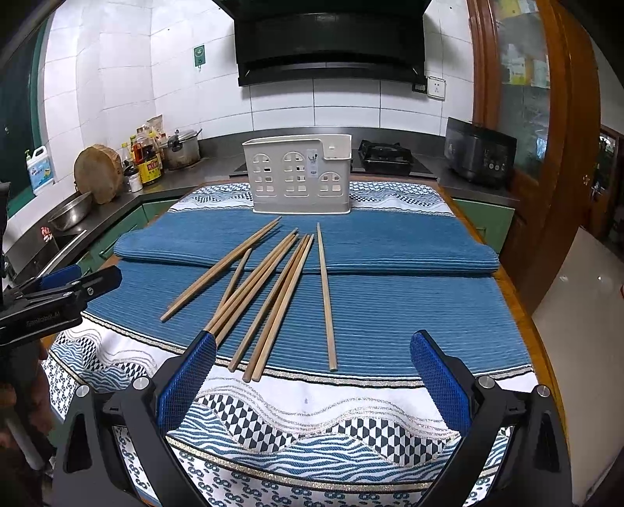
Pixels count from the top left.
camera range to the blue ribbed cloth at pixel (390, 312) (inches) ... 10.1
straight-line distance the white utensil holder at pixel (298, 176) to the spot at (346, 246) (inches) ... 6.2
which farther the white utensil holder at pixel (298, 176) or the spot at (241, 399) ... white utensil holder at pixel (298, 176)
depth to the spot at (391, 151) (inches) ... 33.1
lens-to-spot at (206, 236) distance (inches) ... 16.0
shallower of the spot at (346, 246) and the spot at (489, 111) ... spot at (346, 246)
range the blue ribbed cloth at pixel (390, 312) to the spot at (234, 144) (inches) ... 48.7
